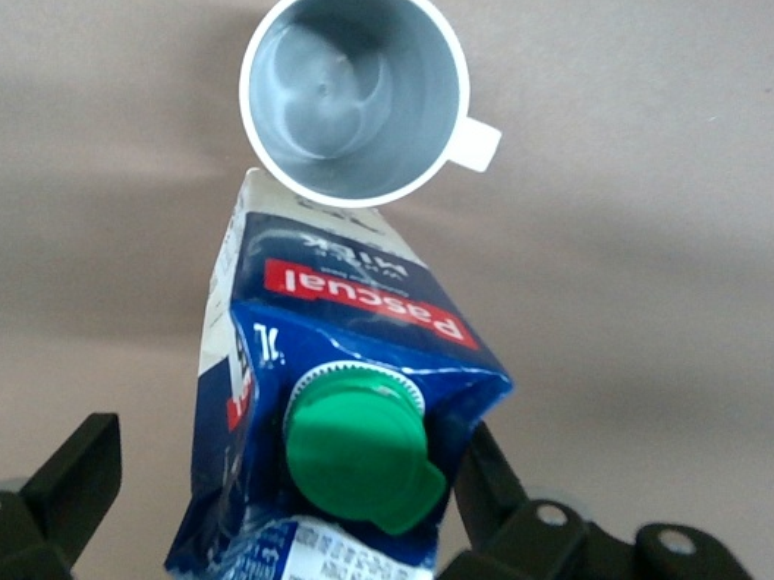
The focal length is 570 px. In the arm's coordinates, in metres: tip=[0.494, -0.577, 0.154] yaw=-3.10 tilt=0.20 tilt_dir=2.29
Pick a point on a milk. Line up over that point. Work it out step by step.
Milk: pixel (349, 375)
Going straight down, the gripper lands at: (288, 449)
Gap right in the picture ≈ 0.012 m
Gap up in the picture ≈ 0.043 m
Picture right, in the arm's axes = (cos(yaw), sin(yaw)) = (cos(-3.10), sin(-3.10)) = (-0.999, -0.042)
Picture up, in the arm's axes = (-sin(yaw), cos(yaw)) = (0.042, -0.999)
Move = gap right · picture right + gap up · picture up = 0.012 · (-0.999, -0.042) + 0.043 · (0.042, -0.999) = (-0.010, -0.043) m
Goal = tip + move = (0.494, -0.577) + (-0.010, -0.043) = (0.484, -0.620) m
Distance to move = √((-0.010)² + (-0.043)²) = 0.044 m
Lined up before moving (within 0.02 m)? 0.044 ≥ 0.02, so no
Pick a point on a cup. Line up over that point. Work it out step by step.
Cup: pixel (355, 90)
Going straight down, the gripper lands at: (288, 449)
Gap right in the picture ≈ 0.049 m
Gap up in the picture ≈ 0.101 m
Picture right, in the arm's axes = (cos(yaw), sin(yaw)) = (cos(-3.10), sin(-3.10)) = (-0.999, -0.042)
Picture up, in the arm's axes = (-sin(yaw), cos(yaw)) = (0.042, -0.999)
Move = gap right · picture right + gap up · picture up = 0.049 · (-0.999, -0.042) + 0.101 · (0.042, -0.999) = (-0.045, -0.103) m
Goal = tip + move = (0.494, -0.577) + (-0.045, -0.103) = (0.449, -0.680) m
Distance to move = √((-0.045)² + (-0.103)²) = 0.112 m
Lined up before moving (within 0.02 m)? 0.112 ≥ 0.02, so no
